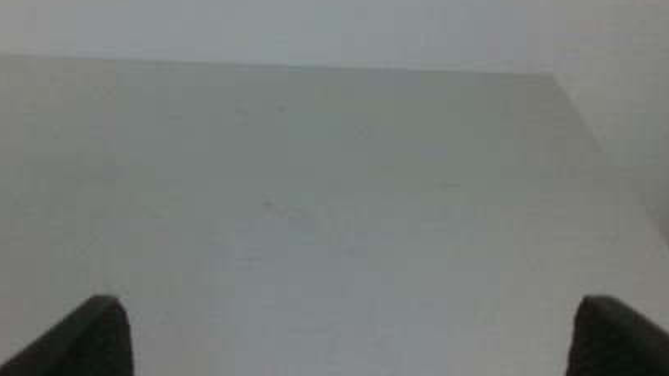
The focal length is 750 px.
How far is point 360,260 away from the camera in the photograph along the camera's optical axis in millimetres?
420

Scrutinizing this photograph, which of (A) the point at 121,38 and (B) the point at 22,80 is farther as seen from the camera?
(A) the point at 121,38

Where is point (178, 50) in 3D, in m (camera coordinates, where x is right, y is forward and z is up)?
(-0.135, 0.640, 0.119)

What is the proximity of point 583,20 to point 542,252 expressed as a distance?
0.938 ft

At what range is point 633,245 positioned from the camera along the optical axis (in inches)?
17.81

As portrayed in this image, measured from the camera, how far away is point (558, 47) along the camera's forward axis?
652 millimetres

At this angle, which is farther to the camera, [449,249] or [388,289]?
[449,249]

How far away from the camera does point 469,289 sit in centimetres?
40.5

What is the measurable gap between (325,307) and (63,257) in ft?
0.47

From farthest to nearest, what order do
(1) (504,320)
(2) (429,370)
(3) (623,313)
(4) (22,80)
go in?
(4) (22,80) > (1) (504,320) > (2) (429,370) > (3) (623,313)

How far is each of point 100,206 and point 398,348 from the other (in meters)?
0.20

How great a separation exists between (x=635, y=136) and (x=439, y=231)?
0.34 meters

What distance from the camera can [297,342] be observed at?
0.36 m

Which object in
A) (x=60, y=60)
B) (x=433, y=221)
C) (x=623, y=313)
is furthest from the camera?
(x=60, y=60)

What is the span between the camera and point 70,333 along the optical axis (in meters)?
0.10

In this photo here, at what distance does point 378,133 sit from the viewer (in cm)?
55.0

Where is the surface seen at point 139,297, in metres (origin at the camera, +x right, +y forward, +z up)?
(-0.098, 0.381, -0.055)

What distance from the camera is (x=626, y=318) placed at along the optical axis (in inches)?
4.19

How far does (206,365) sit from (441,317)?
120 mm

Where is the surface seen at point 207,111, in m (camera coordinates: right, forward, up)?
(-0.096, 0.564, 0.058)

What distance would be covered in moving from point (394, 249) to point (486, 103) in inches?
8.81

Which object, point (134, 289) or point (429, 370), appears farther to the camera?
point (134, 289)

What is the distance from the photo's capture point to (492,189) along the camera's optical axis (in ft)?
1.62
